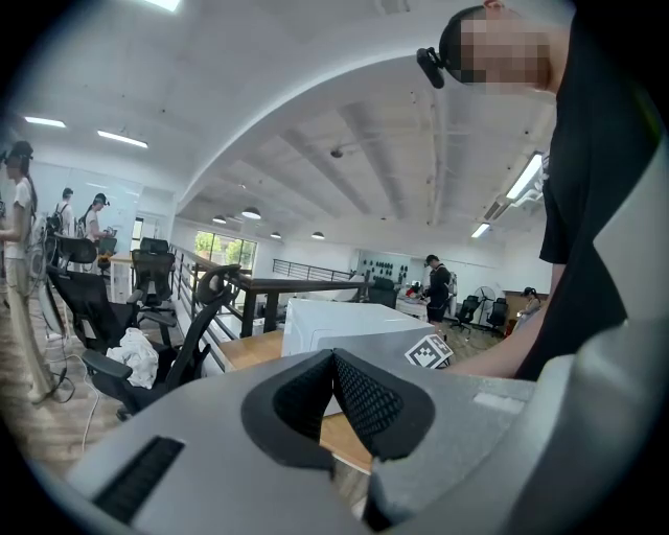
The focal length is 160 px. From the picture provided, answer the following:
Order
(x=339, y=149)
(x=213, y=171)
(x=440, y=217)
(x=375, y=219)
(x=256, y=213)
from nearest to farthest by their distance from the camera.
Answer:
(x=213, y=171)
(x=339, y=149)
(x=256, y=213)
(x=440, y=217)
(x=375, y=219)

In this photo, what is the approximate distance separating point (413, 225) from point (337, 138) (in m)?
3.991

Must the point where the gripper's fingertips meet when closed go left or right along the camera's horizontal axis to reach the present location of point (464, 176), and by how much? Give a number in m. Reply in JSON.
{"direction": "right", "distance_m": 2.760}

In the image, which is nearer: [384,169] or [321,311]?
[321,311]

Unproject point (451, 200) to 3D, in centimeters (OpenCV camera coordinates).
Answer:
(317.4, -181.0, 350.3)

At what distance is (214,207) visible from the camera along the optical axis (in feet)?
17.744

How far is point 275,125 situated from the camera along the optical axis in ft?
3.136

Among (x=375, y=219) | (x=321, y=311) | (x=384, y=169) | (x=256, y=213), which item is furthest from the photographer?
(x=375, y=219)

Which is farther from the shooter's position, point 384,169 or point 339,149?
point 384,169

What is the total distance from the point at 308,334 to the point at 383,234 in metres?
5.764

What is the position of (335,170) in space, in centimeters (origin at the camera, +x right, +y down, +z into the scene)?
(4.1, -254.6, 379.8)

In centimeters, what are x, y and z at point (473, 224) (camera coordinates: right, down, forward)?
(476.5, -146.6, 426.5)

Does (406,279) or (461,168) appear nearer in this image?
(461,168)

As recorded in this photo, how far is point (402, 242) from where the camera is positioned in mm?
5351

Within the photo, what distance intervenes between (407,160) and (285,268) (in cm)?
549.8

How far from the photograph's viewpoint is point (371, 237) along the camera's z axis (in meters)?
5.735

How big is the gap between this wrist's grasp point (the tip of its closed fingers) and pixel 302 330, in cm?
29.8

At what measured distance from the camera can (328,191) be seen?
481.7 centimetres

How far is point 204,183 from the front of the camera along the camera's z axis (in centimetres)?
202.3

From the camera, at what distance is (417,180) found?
128.44 inches

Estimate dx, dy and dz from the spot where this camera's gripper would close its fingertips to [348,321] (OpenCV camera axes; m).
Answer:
(0.034, 0.099, 0.315)

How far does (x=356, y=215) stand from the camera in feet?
19.814

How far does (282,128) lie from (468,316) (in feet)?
20.129

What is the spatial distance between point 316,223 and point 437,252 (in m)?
4.834

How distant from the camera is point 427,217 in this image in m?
4.908

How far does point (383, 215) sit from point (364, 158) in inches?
112.15

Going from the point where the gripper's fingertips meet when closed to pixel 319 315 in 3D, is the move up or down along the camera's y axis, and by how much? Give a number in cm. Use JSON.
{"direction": "down", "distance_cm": 8.4}
